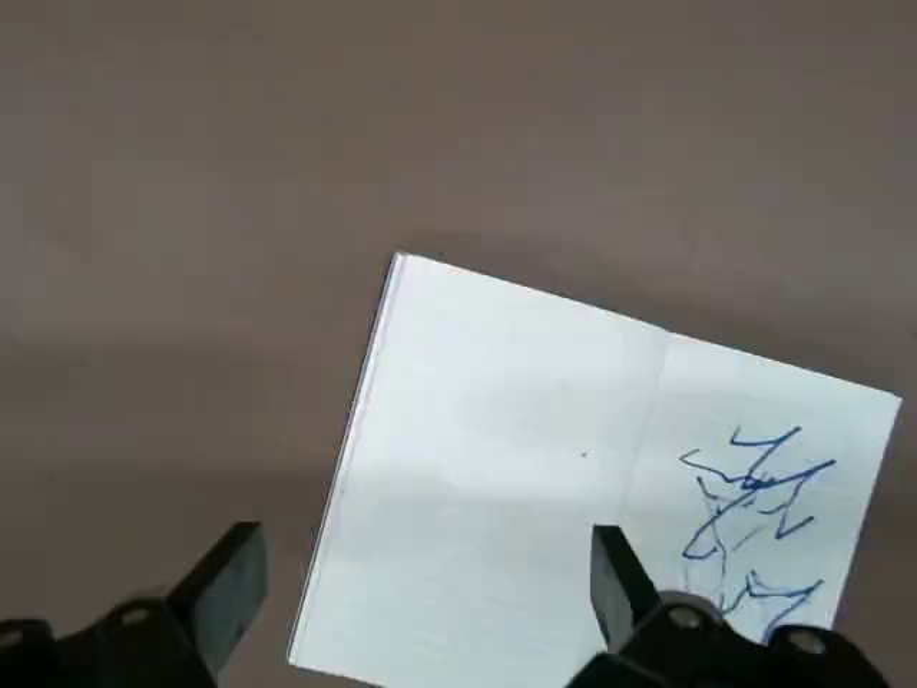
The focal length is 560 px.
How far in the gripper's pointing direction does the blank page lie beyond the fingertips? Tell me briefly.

Approximately 11.7 cm.

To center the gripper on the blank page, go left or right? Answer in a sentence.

For the blank page, it's right.

